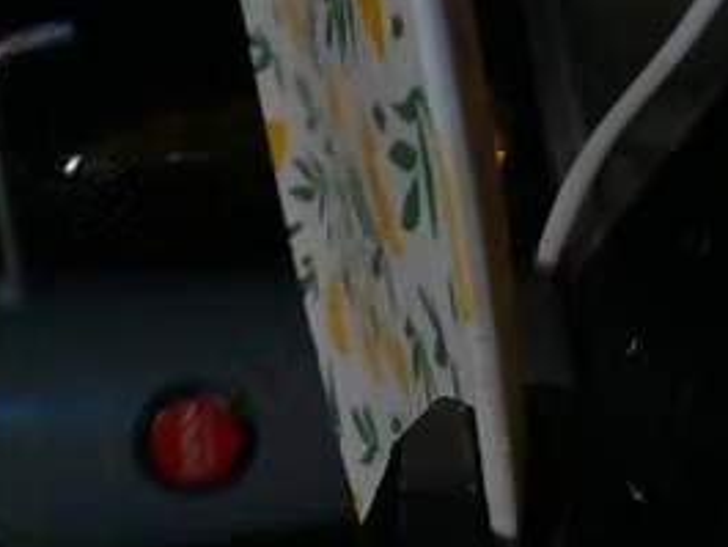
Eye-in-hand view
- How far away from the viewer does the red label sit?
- 43.4cm or so.
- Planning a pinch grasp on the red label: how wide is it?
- I'd say 3.8cm.
